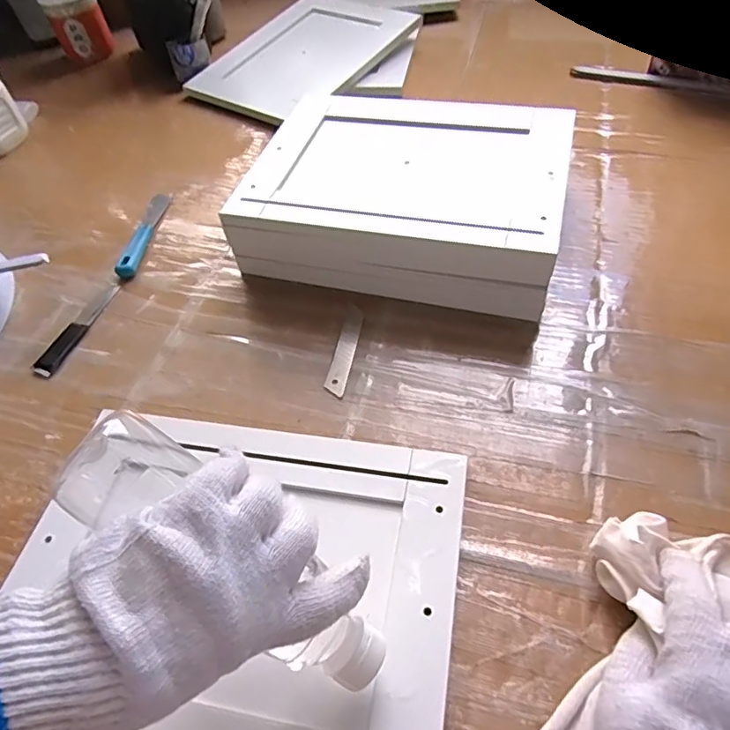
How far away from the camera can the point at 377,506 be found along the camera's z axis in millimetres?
371

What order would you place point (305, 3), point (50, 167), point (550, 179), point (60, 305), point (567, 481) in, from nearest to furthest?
point (567, 481), point (550, 179), point (60, 305), point (50, 167), point (305, 3)

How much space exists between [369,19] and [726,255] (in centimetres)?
62.1

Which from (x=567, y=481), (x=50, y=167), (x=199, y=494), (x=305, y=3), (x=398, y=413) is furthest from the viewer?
(x=305, y=3)

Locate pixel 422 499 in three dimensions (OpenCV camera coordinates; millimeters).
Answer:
(39, 91, 371)

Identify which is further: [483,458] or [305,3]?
[305,3]

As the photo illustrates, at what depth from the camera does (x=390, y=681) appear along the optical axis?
0.308 meters

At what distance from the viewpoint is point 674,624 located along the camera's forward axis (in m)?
0.272

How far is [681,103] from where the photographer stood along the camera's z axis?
69.5 cm

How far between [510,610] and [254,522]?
184 mm

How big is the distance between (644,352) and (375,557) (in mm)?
276

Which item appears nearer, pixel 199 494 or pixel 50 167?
pixel 199 494

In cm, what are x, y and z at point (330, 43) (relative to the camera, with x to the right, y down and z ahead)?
(-5.1, -47.3, 80.8)

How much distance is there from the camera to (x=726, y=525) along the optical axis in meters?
0.359

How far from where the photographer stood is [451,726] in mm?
301

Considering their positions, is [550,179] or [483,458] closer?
[483,458]

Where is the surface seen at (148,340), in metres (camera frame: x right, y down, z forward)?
(-0.198, -0.022, 0.502)

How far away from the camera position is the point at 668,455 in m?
0.390

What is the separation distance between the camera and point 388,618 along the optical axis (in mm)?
329

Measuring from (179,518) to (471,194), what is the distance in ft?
1.209

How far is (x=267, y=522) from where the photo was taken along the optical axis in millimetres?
250

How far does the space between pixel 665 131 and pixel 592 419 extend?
0.448 meters

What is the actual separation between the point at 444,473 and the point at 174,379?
0.246 meters
